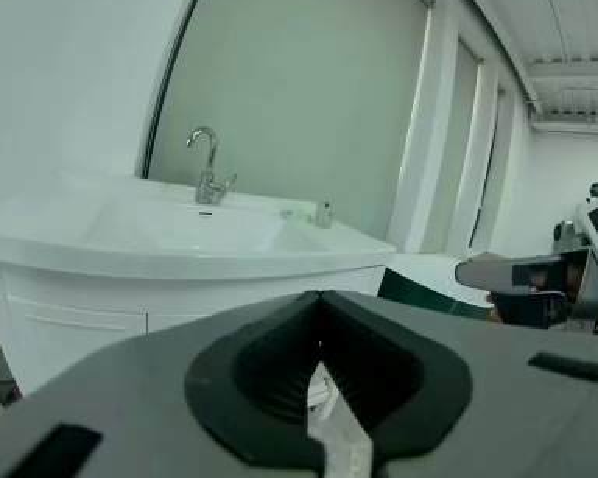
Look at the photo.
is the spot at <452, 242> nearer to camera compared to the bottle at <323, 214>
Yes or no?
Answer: no
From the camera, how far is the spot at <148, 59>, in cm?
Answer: 59.0
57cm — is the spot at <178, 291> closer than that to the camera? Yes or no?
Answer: yes
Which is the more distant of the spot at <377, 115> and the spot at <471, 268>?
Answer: spot at <377, 115>
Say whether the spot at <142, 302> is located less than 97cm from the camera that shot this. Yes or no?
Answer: yes
